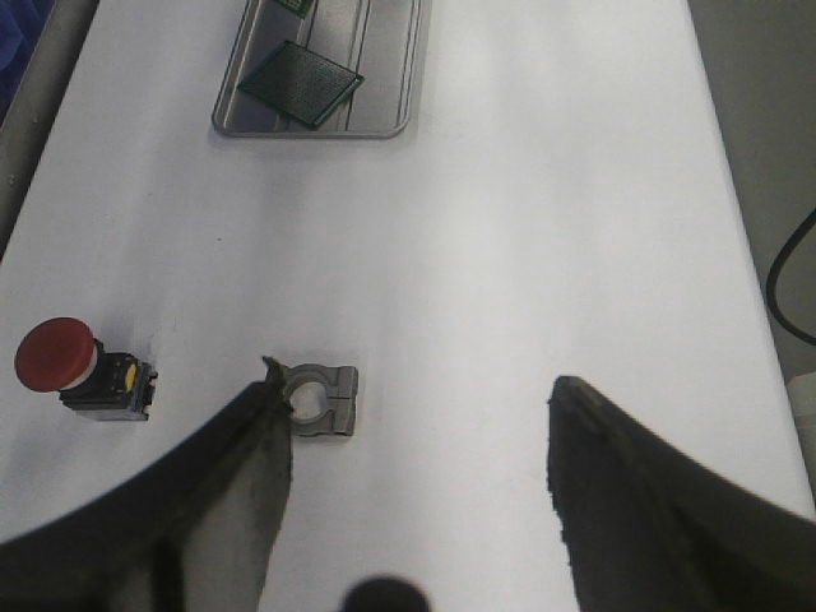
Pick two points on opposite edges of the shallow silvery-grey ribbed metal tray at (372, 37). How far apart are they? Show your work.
Physical size ≈ 14.6 cm
Opposite edges: (227, 68), (417, 68)
Size in the image = 417 − 227 = 190 px
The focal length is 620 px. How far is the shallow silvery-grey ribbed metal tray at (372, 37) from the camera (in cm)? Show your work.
Distance = focal length × physical size / size in the image = 620 × 14.6 / 190 = 47.6 cm
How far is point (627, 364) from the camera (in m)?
0.353
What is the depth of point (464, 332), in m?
0.372
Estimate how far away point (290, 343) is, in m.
0.381
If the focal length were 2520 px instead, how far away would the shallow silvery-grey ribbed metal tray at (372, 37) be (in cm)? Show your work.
Distance = focal length × physical size / size in the image = 2520 × 14.6 / 190 = 193.6 cm
